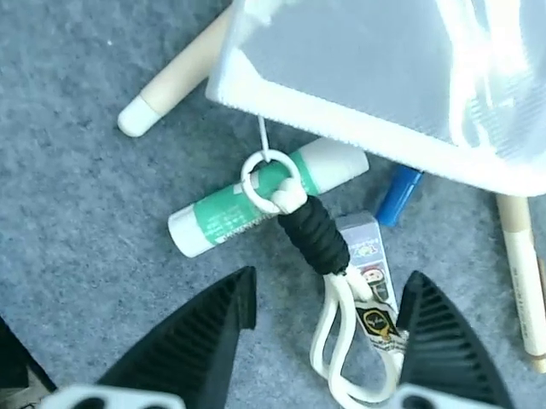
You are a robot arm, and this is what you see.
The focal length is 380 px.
How long is the pen in actual size? [m]
Answer: 0.05
What's the depth of the marker in this frame? [m]
Answer: 0.16
How far into the scene is the pen, counting from the camera? [m]
Answer: 0.14
